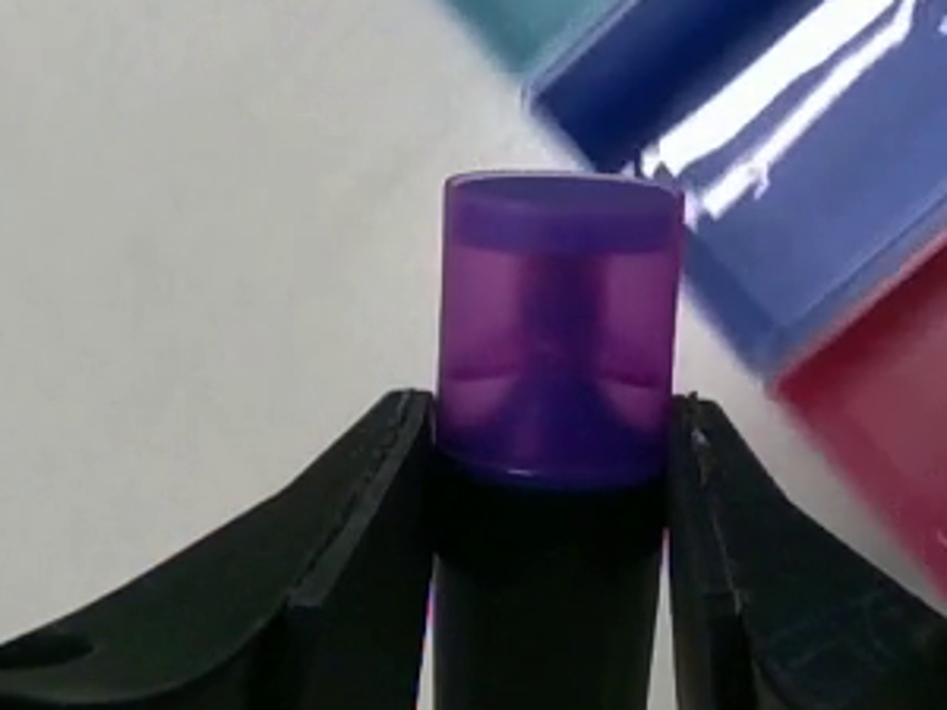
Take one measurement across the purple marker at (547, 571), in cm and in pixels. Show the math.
True span ≈ 1.7 cm
Edge pixels: (437, 566), (658, 577)
Span in the image = √((658 − 437)² + (577 − 566)²) = 221 px
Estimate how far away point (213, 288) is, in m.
0.346
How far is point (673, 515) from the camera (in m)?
0.113
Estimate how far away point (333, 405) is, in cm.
33.9
